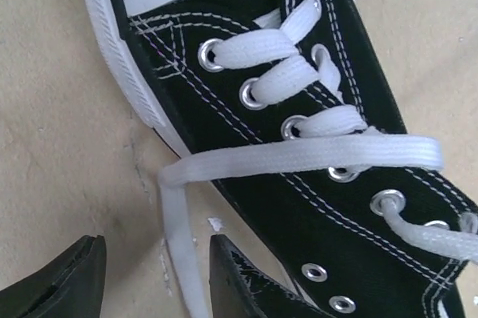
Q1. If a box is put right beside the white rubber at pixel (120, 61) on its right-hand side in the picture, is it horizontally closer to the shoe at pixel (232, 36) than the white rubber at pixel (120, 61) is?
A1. yes

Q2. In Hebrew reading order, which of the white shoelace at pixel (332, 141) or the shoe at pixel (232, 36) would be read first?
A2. the white shoelace

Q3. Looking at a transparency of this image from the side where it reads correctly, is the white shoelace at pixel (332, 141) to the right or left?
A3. right

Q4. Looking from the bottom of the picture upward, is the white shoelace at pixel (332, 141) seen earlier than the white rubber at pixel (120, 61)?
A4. yes

